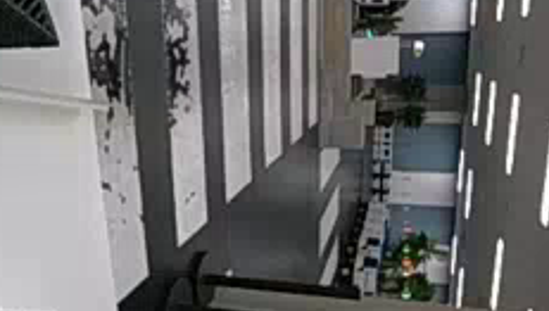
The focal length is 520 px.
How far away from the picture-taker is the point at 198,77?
2.751 m

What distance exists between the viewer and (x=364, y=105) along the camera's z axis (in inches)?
325.94

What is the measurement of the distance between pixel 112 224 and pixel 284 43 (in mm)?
3019

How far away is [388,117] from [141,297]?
1260.3cm

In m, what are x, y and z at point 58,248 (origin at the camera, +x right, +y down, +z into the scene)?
(-0.220, 0.095, 0.506)

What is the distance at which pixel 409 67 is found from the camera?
13910 mm

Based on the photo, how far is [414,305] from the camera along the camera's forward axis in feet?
9.642

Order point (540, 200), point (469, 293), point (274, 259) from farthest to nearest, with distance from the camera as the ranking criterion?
point (469, 293)
point (540, 200)
point (274, 259)

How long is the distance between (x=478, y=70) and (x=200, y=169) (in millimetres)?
10693

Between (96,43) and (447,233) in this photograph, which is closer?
(96,43)

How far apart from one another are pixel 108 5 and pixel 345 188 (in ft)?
27.926

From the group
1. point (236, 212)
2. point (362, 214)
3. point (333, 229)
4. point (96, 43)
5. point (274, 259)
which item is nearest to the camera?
point (96, 43)

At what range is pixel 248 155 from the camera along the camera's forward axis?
3.699 meters

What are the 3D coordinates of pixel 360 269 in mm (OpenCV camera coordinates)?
(1572, 2129, 9603)

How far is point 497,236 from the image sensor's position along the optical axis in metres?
8.724

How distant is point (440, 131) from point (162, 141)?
1255.0 centimetres

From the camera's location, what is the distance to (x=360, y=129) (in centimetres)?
675.7

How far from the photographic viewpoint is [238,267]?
359.5 centimetres

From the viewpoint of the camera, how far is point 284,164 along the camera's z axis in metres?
4.837

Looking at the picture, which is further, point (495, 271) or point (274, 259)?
point (495, 271)

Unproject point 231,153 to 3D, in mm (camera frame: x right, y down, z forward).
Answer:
(-282, -12, 3345)

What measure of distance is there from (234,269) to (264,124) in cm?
120.7

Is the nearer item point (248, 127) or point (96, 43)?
point (96, 43)
